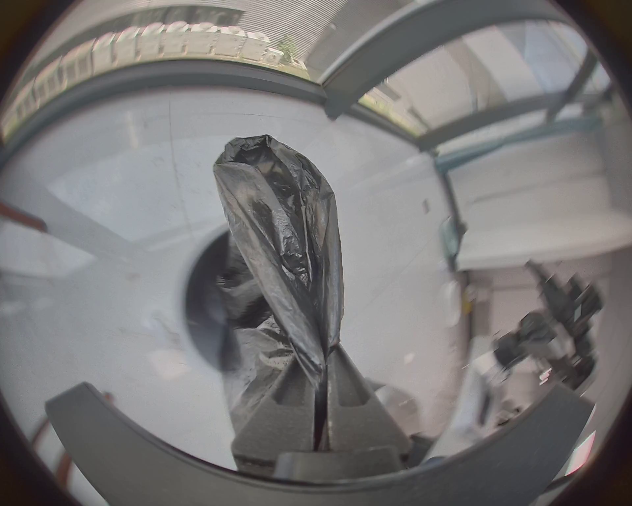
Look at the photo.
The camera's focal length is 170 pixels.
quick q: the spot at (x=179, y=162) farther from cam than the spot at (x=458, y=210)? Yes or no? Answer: No
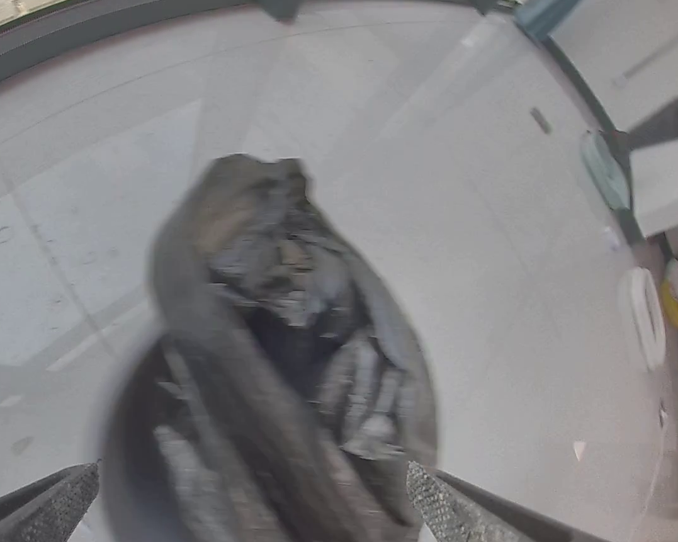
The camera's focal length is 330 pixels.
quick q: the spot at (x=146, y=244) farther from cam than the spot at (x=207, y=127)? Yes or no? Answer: No
